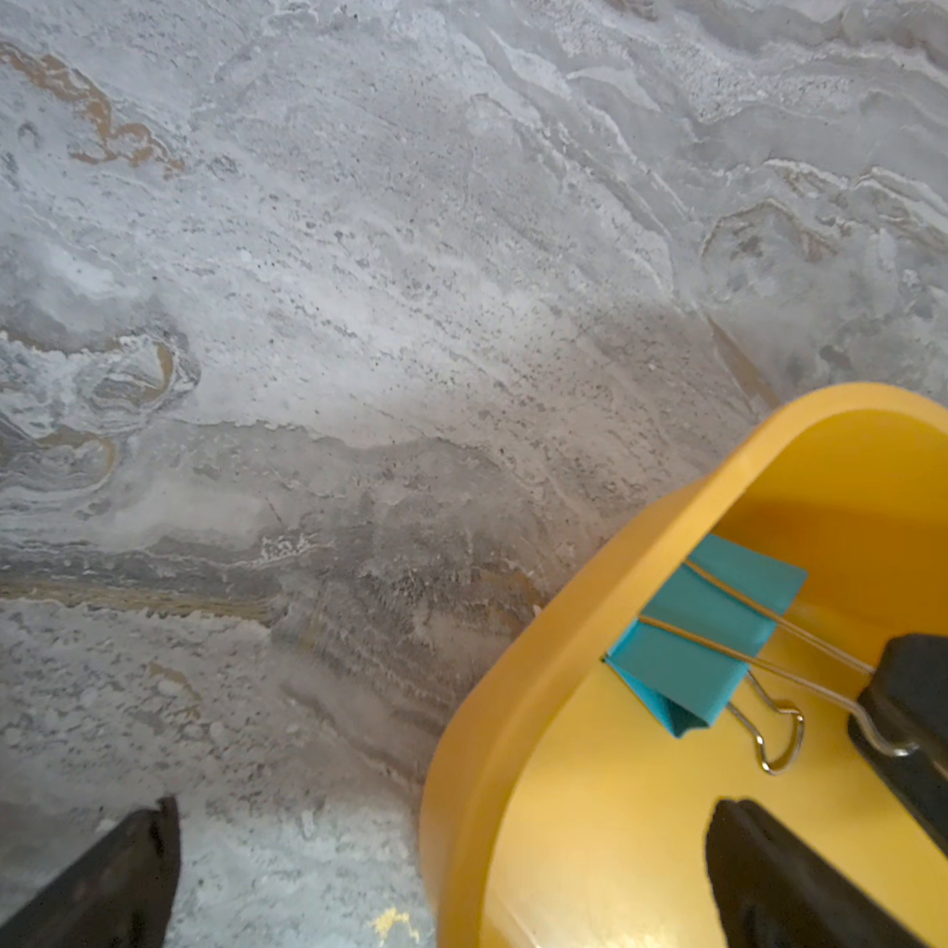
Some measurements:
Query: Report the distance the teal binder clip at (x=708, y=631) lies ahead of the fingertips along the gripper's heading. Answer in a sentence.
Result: The teal binder clip at (x=708, y=631) is 5.1cm ahead.
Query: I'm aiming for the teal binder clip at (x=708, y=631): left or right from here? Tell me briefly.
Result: Looks like right.
